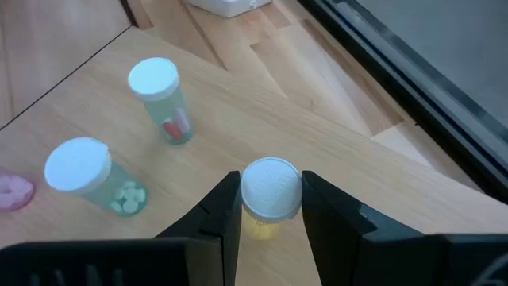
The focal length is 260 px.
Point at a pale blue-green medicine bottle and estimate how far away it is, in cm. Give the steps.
Position in the image: (154, 78)
Edge pixels: (144, 106), (183, 96)
Size in the image = √((183 - 144)² + (106 - 96)²) = 40 px
True size ≈ 2.3 cm
Distance = focal length × true size / size in the image = 260 × 2.3 / 40 = 14.9 cm
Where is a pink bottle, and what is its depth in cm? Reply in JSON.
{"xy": [17, 187], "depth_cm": 15.9}
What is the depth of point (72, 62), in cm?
28.5
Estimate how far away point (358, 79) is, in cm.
27.6
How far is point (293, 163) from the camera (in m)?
0.181
